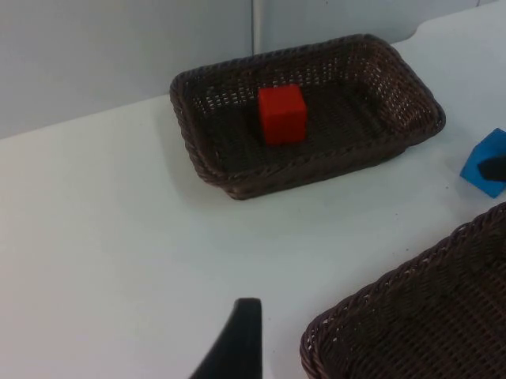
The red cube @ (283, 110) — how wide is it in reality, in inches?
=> 2.2 inches
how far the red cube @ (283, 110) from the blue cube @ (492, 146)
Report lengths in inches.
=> 9.4 inches
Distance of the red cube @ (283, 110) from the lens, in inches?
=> 22.1 inches
